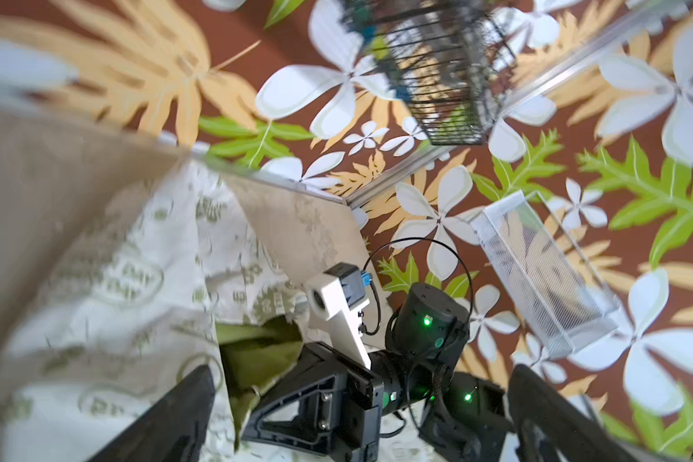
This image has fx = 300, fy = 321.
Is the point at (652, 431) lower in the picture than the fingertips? Yes.
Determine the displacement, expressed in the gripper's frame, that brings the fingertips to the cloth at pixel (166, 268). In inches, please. Using the gripper's own axes, the move from the fingertips to the cloth at pixel (166, 268) is 6.5 inches left, 2.5 inches down and 5.6 inches forward.
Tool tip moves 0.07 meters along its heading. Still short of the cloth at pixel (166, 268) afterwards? Yes
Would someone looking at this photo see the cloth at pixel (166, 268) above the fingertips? Yes.
